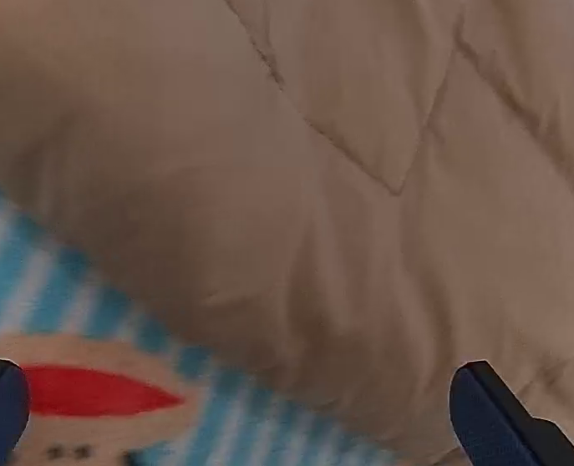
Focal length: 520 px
[request] The spot at pixel (212, 262) vs the spot at pixel (532, 273), which is nearer the lens?
[reply] The spot at pixel (212, 262)
[request] Tell me how far into the scene the spot at pixel (235, 203) sits, measured from the camera.
[reply] 10.6cm
[request] From the viewpoint of this shot, is the spot at pixel (160, 59) under 5.1cm away? Reply YES or NO.
[reply] NO
[request] What's the depth of the spot at pixel (207, 235) in this frame?
[reply] 10.5cm
[request] Measured from the camera, is the spot at pixel (57, 32) farther than the spot at pixel (418, 432)? Reply YES or NO.
[reply] NO
[request] How long would a straight line from the spot at pixel (212, 262) to the spot at pixel (418, 432) be?
[reply] 9.2cm
[request] Tell me how far it is between the spot at pixel (235, 203) and the spot at pixel (207, 235).
[reply] 0.9cm
